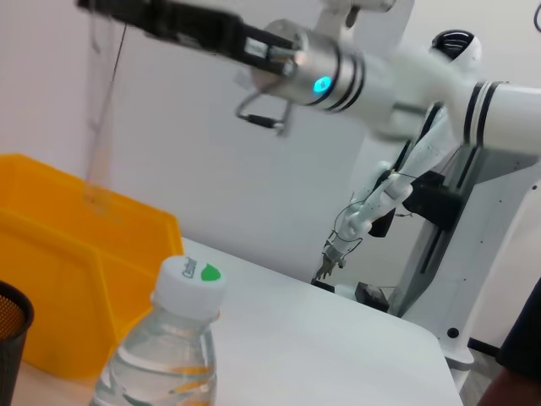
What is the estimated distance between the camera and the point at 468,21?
2.458 m

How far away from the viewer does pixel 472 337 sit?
113.04 inches

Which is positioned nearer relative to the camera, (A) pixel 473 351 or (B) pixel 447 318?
(B) pixel 447 318

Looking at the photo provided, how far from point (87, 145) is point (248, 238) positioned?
0.969 feet

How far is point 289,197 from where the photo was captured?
0.821 meters

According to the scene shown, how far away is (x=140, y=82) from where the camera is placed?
0.817m

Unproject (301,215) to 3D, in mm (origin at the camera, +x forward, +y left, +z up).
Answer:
(824, -58, -16)

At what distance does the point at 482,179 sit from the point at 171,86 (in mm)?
1454

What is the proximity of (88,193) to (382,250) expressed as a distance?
2246 millimetres

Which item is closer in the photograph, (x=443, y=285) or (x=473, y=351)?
(x=443, y=285)

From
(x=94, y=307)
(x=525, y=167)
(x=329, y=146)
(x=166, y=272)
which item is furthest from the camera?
(x=525, y=167)

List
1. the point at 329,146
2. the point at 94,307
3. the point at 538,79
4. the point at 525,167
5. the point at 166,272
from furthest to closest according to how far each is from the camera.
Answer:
the point at 538,79
the point at 525,167
the point at 329,146
the point at 94,307
the point at 166,272

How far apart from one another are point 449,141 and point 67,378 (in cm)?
160.5

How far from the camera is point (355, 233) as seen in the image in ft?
6.619

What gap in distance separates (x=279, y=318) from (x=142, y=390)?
1.416 feet

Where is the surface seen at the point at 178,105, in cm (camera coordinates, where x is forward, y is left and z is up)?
(81.6, 13.6, 15.8)

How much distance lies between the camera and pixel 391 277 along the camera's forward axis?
2.630 m

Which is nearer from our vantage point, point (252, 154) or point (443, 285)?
point (252, 154)

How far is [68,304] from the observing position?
15.38 inches

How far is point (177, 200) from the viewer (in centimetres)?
85.0

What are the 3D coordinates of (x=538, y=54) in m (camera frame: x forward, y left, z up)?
(2.439, -1.285, 0.708)

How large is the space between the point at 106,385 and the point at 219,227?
2.018 ft

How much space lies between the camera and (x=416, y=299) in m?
2.065
